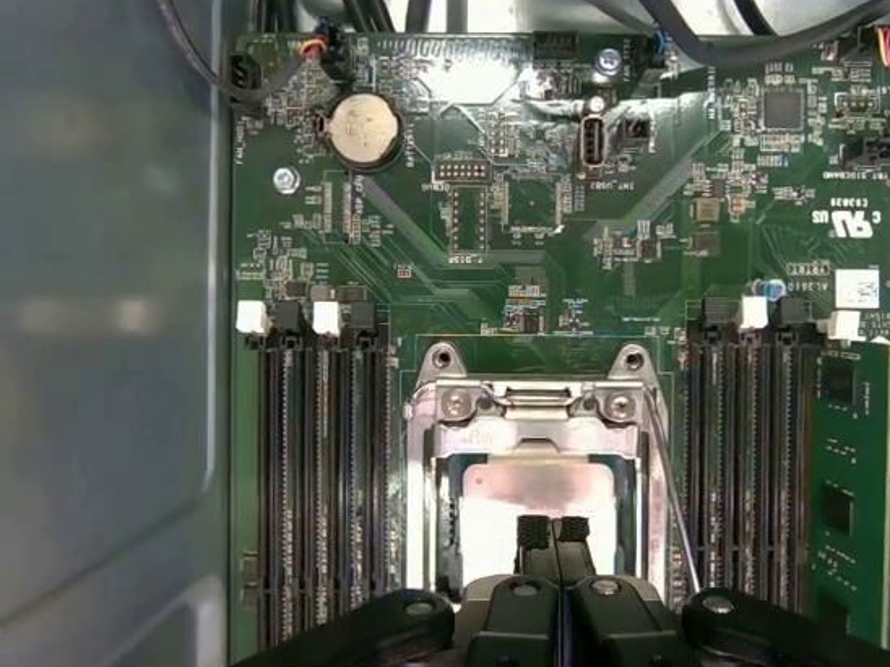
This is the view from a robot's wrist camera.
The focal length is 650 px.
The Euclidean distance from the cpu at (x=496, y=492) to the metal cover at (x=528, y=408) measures 2.5 centimeters.
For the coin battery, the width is 2.3 centimeters.
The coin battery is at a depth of 18.3 centimeters.
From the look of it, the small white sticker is 18.9 centimeters from the camera.
